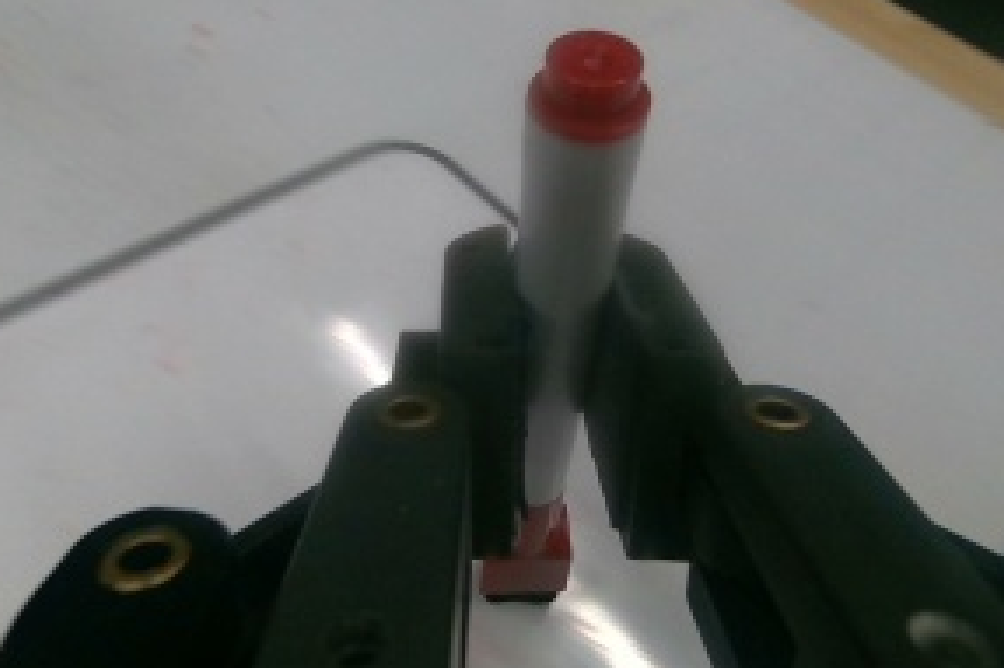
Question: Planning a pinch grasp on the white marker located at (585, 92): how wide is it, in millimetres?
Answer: It measures about 11 mm.

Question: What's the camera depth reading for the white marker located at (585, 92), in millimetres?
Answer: Somewhere near 70 mm.

